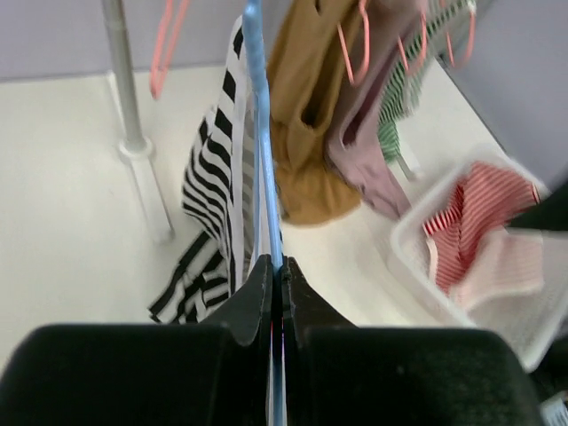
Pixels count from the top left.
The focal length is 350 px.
Along the camera's viewing axis, the surface at (x=475, y=219) is 59.9 cm out.
The scene depth at the surface at (x=134, y=380) is 3.1 cm.
The surface at (x=554, y=287) sits deeper in the scene than the surface at (x=74, y=395), by 53.8 cm.
The camera sees the surface at (x=76, y=285) at a depth of 49.7 cm.
